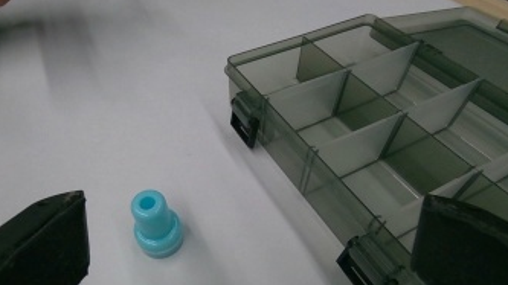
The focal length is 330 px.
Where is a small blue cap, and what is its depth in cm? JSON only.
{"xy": [156, 227], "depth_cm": 16.8}
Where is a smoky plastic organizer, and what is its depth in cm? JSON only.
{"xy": [386, 104], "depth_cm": 19.7}
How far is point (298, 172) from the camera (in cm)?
19.7
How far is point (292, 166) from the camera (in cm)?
20.1
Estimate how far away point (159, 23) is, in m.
0.349
